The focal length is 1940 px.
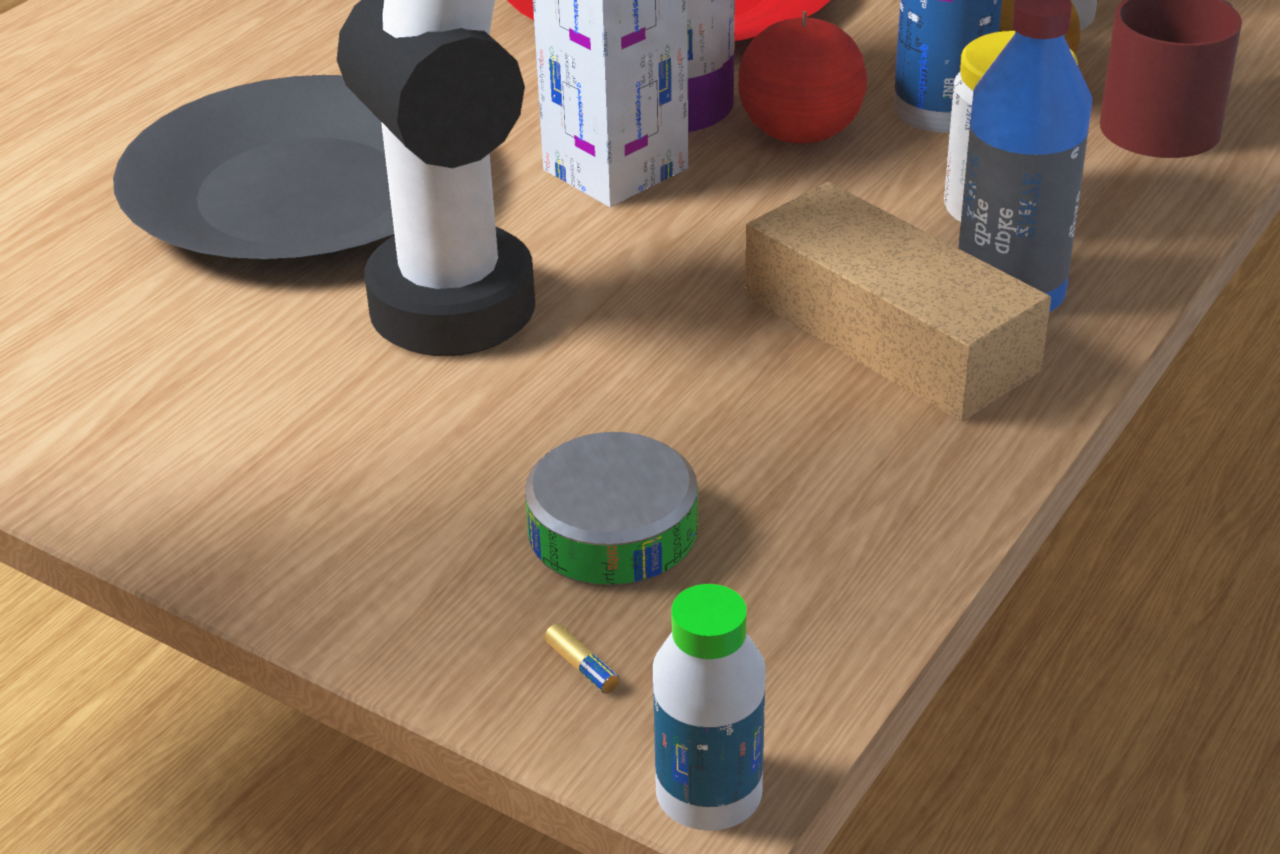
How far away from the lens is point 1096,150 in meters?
1.26

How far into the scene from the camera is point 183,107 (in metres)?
1.28

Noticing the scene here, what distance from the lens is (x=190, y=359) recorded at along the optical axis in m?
1.10

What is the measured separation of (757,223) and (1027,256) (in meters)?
0.15

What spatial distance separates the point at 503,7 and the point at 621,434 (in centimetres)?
56.8

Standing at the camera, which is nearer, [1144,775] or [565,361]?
[565,361]

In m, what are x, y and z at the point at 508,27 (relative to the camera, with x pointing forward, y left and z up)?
(1.416, 0.096, 0.292)

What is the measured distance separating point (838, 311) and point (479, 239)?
20.3 cm

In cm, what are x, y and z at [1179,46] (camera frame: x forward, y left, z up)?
(120.0, -33.4, 23.6)

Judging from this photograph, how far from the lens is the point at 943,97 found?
4.151ft

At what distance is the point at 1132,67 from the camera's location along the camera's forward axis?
1.23 metres

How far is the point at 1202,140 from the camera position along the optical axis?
124.6 cm

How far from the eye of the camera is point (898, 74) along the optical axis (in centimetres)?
128.3

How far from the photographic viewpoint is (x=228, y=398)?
1.07 metres

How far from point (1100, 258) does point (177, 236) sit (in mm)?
554

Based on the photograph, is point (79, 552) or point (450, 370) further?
point (450, 370)

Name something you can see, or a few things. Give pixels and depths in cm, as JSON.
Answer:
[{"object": "plate", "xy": [261, 172], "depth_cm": 125.2}, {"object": "battery", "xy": [582, 658], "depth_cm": 88.9}]

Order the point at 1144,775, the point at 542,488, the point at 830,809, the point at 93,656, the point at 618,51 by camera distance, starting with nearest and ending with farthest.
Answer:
the point at 830,809 < the point at 542,488 < the point at 618,51 < the point at 1144,775 < the point at 93,656
